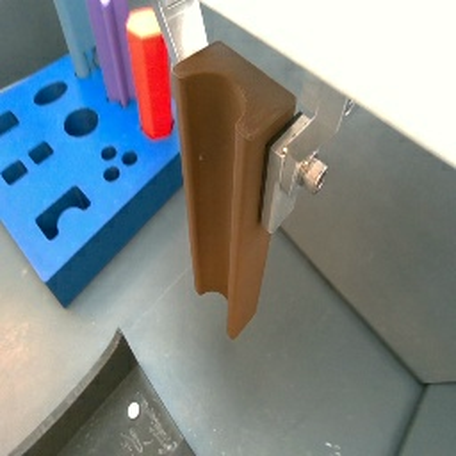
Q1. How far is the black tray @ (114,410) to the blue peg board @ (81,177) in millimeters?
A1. 192 millimetres

